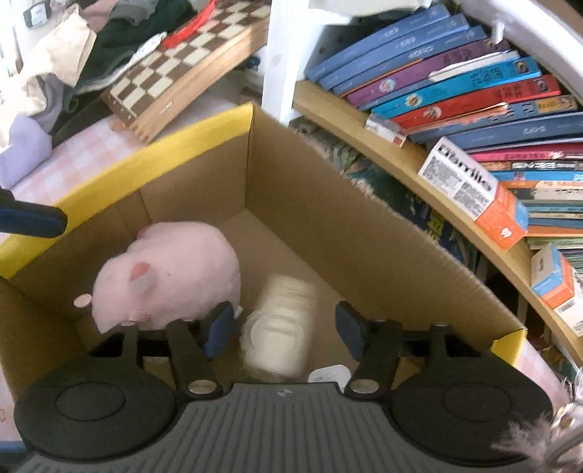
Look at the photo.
Tell me the distance from the viewpoint to the chessboard located at <181, 66>. (in centimeters)
28 cm

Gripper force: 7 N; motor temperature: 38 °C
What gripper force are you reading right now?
The gripper force is 7 N.

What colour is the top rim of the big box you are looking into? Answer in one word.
Yellow

Which one's further back, pixel <219, 140> or pixel <342, 293>?
Pixel <342, 293>

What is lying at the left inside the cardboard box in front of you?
A pink plush toy

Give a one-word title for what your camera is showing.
Unpacking

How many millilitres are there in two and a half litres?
2,500 millilitres

What's the depth to pixel <251, 127>? (in centimeters)
19 cm

From where this photo was taken, how far away is pixel <395, 271>? (in centimeters)
16 cm

